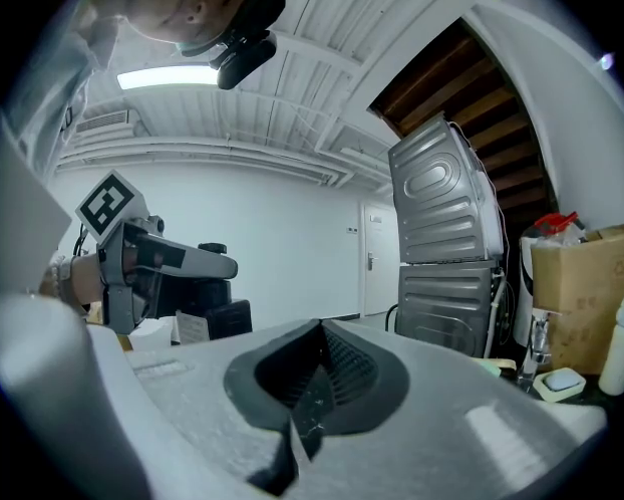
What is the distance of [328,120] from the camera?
126.8 cm

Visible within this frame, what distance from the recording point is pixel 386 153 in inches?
75.77

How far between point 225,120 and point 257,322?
268.1 centimetres

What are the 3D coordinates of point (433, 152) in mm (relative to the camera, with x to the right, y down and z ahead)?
(682, -549, 610)

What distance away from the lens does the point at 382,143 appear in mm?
1563

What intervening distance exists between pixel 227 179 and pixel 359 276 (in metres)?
2.572

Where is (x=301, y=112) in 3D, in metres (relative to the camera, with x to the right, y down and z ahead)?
(-0.141, -1.627, 1.423)

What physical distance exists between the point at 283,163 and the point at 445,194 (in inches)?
77.17

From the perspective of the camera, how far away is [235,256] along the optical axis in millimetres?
1874

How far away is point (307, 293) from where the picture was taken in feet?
7.083

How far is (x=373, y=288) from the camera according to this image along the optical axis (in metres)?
2.554

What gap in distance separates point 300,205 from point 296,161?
647 mm

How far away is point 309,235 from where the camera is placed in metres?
2.258

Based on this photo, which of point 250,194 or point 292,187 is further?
point 292,187

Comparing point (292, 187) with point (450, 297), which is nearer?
point (450, 297)

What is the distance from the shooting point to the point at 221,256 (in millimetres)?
151

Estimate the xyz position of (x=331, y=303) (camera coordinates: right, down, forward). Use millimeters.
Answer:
(300, 836, 2271)

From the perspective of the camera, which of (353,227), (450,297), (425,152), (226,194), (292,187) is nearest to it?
(450,297)

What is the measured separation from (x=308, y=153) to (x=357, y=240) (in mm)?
1640

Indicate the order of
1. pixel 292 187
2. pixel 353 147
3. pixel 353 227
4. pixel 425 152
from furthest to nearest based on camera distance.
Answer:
pixel 353 227, pixel 292 187, pixel 353 147, pixel 425 152

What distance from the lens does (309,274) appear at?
86.64 inches

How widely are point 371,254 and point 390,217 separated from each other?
98.0 cm

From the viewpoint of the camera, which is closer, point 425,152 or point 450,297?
point 450,297
